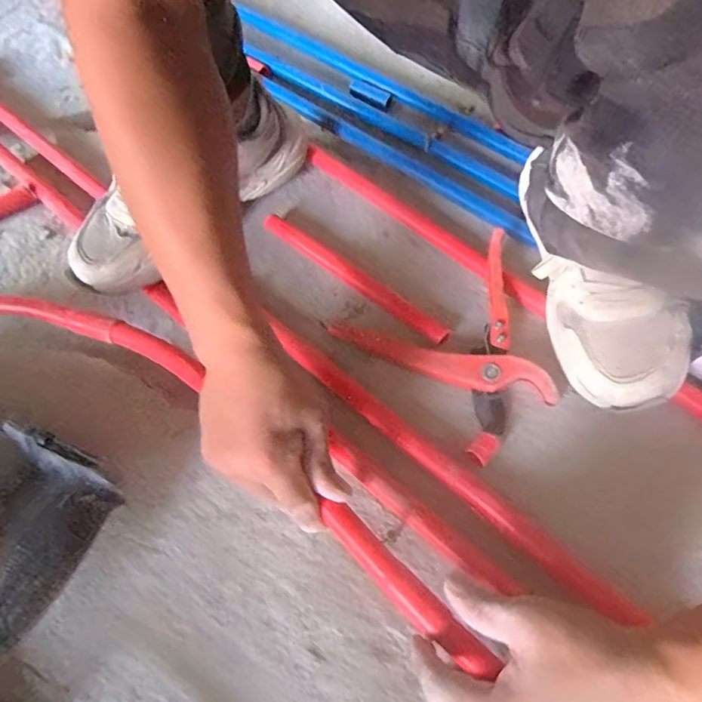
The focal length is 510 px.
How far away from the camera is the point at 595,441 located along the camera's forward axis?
0.45 m

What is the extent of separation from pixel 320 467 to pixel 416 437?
107 mm

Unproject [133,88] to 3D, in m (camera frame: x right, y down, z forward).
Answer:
(-0.120, -0.145, 0.283)

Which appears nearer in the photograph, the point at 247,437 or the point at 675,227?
the point at 675,227

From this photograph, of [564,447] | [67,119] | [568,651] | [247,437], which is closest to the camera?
[568,651]

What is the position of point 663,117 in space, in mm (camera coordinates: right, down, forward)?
(84, -63, 138)

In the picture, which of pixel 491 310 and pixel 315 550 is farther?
pixel 491 310

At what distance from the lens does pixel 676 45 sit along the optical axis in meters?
0.12

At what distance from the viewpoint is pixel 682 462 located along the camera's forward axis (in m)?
0.43

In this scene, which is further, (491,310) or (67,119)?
(67,119)

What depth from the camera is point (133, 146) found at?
0.984 ft

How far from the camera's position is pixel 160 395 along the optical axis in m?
0.50

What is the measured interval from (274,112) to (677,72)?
0.48 metres

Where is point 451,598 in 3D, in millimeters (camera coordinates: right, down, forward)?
(64, 158, 327)

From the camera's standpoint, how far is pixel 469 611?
1.031ft

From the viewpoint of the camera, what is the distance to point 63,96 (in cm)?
72.9

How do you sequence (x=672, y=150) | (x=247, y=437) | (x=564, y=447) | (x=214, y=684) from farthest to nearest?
(x=564, y=447) > (x=214, y=684) > (x=247, y=437) > (x=672, y=150)

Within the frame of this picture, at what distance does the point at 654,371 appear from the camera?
0.41 metres

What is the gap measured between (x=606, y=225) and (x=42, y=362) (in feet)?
1.70

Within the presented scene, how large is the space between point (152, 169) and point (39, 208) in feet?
1.34

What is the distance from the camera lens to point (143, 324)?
0.54 m

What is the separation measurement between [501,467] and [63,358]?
43.9 cm

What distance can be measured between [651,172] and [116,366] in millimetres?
499
